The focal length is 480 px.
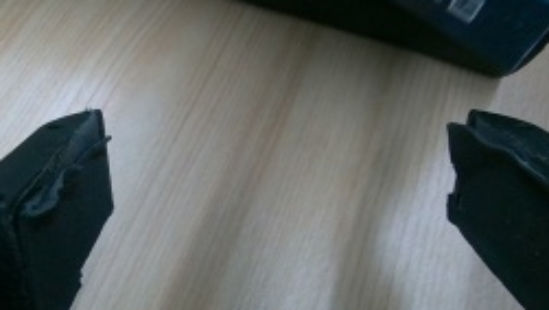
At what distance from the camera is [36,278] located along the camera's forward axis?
0.072 metres

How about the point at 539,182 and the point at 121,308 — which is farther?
the point at 121,308

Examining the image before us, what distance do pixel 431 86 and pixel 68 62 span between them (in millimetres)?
117

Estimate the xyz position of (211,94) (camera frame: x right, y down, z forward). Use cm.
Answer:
(-2.0, -1.9, 14.7)

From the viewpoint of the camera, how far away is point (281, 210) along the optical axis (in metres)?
0.133

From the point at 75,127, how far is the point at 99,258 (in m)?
0.046

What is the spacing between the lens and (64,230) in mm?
81

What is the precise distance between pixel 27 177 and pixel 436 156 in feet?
0.367

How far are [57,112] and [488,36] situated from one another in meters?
0.118

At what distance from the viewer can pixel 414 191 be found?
0.453 feet

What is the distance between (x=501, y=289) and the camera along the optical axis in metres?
0.128

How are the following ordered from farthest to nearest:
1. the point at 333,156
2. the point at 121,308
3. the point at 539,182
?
the point at 333,156, the point at 121,308, the point at 539,182

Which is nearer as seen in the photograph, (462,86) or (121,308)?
(121,308)

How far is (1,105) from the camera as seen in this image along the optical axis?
141mm

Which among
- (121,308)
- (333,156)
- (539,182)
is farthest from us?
(333,156)

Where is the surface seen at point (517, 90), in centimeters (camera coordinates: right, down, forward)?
(7.8, -2.1, 15.6)

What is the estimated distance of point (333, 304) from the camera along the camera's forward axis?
0.123 meters

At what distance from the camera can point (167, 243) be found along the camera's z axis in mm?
126

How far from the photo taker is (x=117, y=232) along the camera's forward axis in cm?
12.7

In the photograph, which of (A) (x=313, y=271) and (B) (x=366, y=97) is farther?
(B) (x=366, y=97)

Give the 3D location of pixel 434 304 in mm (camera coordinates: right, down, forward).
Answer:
(41, 39, 125)

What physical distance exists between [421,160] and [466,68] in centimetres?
3.9

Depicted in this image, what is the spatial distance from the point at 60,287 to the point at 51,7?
115 mm
